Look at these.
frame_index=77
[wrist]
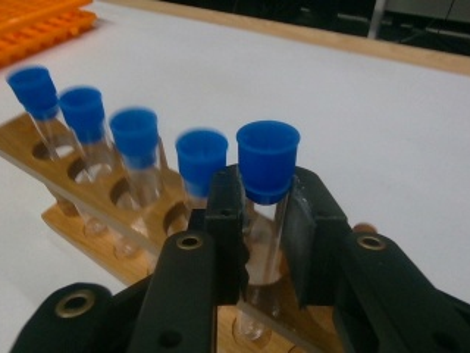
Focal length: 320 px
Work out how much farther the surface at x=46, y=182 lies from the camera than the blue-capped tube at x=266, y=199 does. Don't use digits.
Seven centimetres
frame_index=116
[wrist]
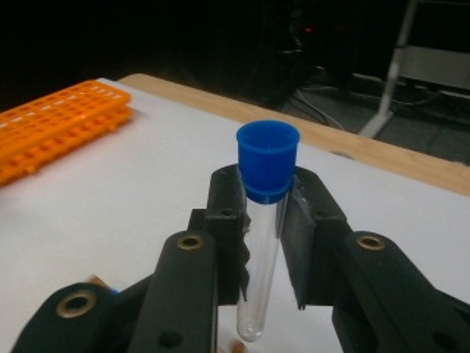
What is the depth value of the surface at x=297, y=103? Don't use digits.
One hundred ninety-three centimetres
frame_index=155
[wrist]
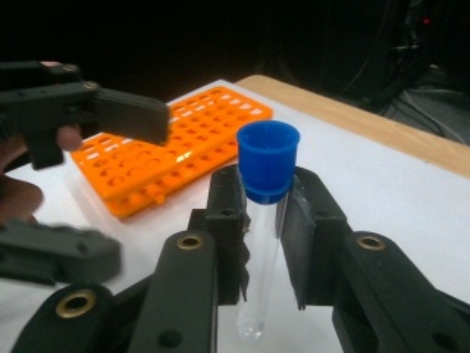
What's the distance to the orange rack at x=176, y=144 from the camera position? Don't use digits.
Thirty-eight centimetres
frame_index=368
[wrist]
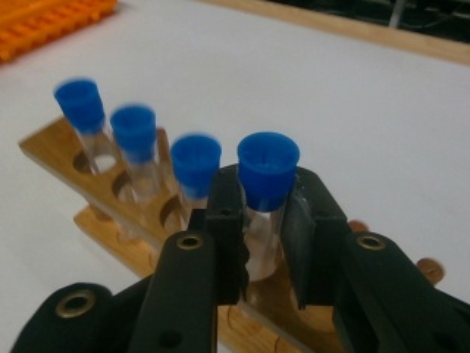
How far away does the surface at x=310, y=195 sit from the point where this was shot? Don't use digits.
Eight centimetres
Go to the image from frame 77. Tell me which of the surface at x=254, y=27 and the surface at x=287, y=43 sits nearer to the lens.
The surface at x=287, y=43
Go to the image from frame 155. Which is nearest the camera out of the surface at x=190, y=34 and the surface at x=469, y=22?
The surface at x=190, y=34
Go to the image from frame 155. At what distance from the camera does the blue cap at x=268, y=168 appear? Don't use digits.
Seven centimetres
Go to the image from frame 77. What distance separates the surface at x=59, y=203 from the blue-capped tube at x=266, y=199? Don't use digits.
Eighteen centimetres
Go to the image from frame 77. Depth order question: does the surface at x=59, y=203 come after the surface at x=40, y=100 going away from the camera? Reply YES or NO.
YES
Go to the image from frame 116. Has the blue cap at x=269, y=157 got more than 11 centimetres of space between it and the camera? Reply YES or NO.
NO
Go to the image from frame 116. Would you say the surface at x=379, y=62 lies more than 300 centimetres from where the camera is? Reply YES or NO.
NO
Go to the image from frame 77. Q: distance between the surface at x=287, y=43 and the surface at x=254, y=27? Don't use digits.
Twelve centimetres
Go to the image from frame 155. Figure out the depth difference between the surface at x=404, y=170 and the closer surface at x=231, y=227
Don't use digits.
Thirty-one centimetres
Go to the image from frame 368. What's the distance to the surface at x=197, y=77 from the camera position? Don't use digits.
Thirty-six centimetres
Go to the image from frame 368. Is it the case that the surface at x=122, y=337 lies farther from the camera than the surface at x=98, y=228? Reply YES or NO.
NO
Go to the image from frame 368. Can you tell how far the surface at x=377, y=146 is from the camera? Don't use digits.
Twenty-seven centimetres
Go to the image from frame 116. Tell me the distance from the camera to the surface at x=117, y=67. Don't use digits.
One hundred thirty-nine centimetres
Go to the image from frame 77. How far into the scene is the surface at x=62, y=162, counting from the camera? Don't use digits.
Fifteen centimetres
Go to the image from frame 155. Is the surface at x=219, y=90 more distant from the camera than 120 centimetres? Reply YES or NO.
NO
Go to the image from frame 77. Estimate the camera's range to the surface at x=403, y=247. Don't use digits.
Twenty-one centimetres
